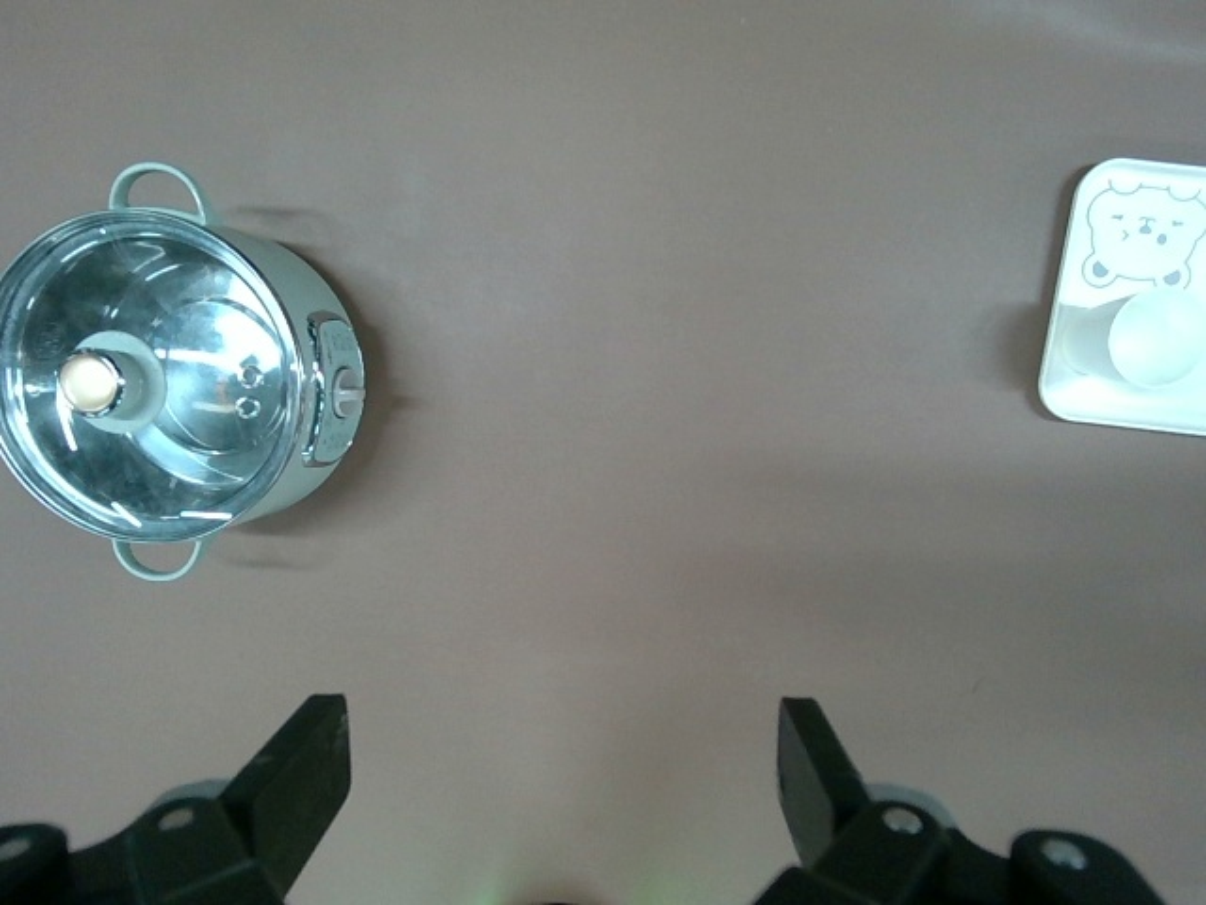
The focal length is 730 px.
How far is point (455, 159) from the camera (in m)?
0.631
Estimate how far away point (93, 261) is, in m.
0.537
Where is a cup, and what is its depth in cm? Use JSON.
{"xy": [1148, 342], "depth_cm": 54.6}
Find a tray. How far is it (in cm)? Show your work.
Position in the image: (1075, 376)
Edge pixels: (1122, 159), (1122, 427)
Apparent size = 427 − 159 = 268 px
Real size ≈ 22.6 cm
Depth = focal length × real size / apparent size = 730 × 22.6 / 268 = 61.6 cm
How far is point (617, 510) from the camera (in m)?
0.668
